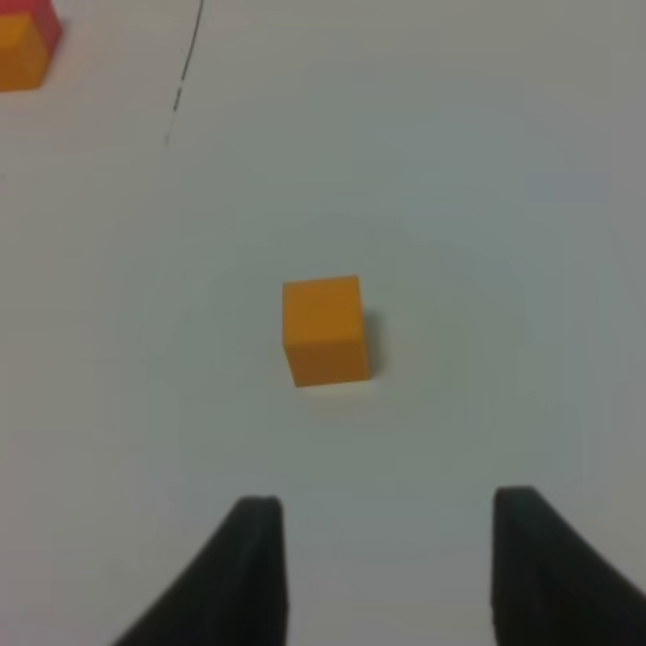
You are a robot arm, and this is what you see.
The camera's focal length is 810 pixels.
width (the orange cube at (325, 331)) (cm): 4.0
